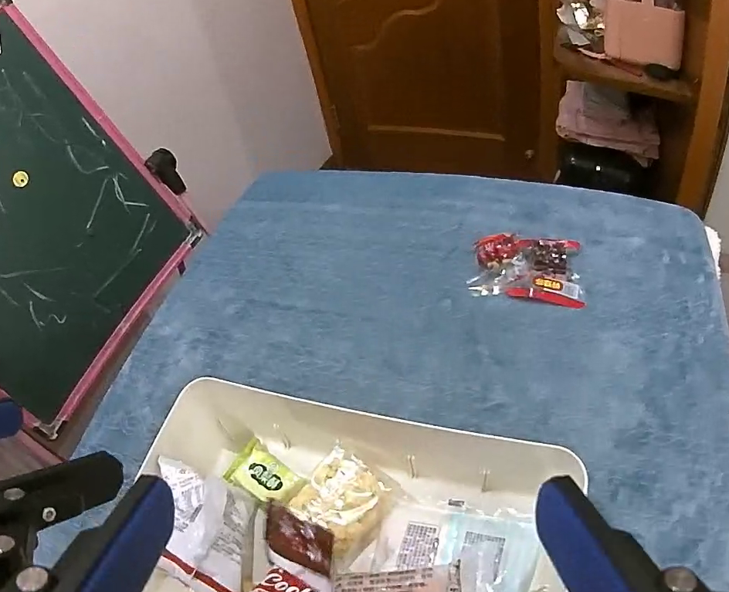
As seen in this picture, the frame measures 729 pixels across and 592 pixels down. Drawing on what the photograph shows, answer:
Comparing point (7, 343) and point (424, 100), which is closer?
point (7, 343)

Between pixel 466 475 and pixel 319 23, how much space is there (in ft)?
5.420

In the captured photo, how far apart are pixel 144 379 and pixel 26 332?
0.337 meters

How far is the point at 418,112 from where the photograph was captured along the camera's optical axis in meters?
1.652

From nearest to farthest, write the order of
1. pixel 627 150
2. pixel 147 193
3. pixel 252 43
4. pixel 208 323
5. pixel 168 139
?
pixel 208 323
pixel 147 193
pixel 627 150
pixel 168 139
pixel 252 43

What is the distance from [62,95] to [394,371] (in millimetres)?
765

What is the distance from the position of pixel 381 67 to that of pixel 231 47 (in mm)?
552

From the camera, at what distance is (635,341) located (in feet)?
1.335

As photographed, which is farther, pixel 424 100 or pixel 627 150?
pixel 424 100

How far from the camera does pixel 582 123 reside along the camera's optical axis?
3.521 ft

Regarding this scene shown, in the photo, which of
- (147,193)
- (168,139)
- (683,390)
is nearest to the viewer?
(683,390)

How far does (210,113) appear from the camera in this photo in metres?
1.260

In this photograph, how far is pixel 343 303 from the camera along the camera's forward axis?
510 millimetres

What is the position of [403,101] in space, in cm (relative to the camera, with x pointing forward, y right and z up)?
(164.2, 14.5, 72.3)

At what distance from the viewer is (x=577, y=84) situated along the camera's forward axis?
47.99 inches

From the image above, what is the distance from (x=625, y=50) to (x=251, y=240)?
84.9 cm

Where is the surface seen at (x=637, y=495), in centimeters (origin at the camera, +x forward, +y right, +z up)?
(30.9, 22.2, -15.4)

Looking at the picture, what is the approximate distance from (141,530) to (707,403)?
453 millimetres

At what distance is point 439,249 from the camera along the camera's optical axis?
541 mm

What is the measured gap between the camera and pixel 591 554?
0.259 feet

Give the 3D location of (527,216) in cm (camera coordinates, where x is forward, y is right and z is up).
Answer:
(55.6, 20.1, 10.1)

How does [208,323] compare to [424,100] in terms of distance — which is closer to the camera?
[208,323]

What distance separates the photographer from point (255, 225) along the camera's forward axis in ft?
2.104
